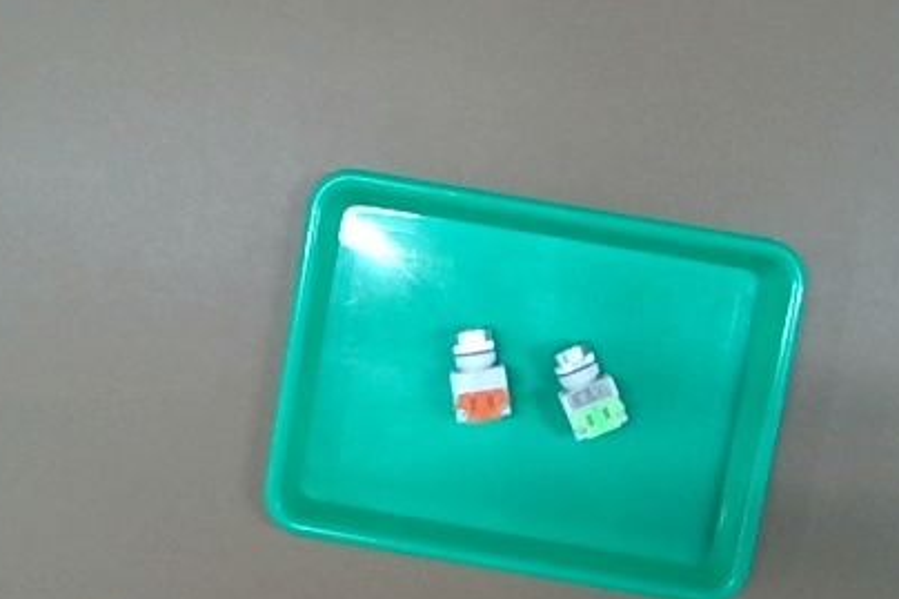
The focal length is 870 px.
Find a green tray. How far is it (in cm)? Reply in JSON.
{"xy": [684, 310], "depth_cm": 60.1}
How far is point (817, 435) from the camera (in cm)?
60.6
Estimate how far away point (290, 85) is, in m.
0.597
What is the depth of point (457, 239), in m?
0.602
